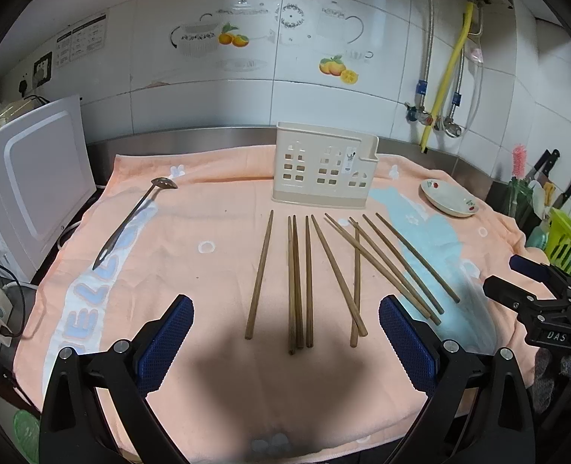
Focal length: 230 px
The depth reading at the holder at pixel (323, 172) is 15.7 inches.
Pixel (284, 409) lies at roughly 6.3 inches from the camera.
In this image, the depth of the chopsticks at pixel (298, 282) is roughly 11.1 inches.
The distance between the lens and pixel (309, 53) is 15.5 inches.
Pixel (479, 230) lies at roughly 16.7 inches from the camera.
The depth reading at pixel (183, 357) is 7.4 inches.
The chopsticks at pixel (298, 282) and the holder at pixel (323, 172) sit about 8.3 inches from each other.
